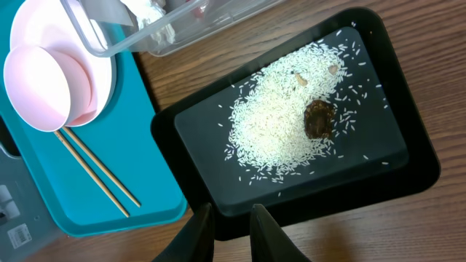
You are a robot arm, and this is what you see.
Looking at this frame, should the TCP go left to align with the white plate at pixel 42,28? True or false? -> True
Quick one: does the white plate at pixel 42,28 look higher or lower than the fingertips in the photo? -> Higher
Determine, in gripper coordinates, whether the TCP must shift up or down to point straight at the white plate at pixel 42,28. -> Up
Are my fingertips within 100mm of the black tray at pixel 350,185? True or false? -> False
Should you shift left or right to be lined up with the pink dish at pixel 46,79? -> Left
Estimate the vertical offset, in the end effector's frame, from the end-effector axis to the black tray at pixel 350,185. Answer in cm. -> 10.3cm down
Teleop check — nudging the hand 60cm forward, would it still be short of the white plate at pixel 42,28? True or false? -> False
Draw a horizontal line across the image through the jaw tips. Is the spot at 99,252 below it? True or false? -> True
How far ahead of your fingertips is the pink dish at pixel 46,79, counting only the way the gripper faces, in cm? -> 29.0cm
